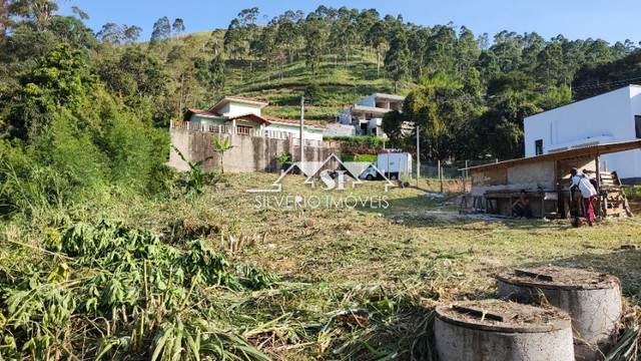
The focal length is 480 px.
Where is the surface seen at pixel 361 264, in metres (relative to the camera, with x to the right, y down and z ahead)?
(0.45, 0.93, 5.38)

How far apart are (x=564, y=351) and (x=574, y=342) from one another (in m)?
0.46

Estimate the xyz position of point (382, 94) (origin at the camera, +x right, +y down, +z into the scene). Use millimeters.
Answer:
(6451, -8968, 50688)

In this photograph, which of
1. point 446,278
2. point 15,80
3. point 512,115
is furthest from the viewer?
point 512,115

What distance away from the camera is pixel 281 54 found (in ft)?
228

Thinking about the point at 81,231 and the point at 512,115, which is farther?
the point at 512,115

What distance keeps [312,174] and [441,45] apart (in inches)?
1602

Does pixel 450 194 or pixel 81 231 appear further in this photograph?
pixel 450 194

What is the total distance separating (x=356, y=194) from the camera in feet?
65.5

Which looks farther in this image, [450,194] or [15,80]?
[15,80]

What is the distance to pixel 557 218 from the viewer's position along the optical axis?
11477mm

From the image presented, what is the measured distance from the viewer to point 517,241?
796cm

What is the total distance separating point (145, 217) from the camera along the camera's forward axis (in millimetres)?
8195

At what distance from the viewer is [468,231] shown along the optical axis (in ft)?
31.2

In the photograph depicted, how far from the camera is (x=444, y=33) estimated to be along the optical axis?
6956 centimetres

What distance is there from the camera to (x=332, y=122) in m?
46.7

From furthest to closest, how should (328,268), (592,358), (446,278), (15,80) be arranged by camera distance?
(15,80) > (328,268) > (446,278) > (592,358)

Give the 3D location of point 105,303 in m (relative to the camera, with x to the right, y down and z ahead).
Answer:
(-1.33, 0.76, 3.00)

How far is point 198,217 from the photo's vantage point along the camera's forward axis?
7.54m

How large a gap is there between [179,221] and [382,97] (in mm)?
44749

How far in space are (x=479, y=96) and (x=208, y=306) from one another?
4029 centimetres

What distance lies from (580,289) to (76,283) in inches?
130

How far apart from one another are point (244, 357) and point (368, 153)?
103 ft
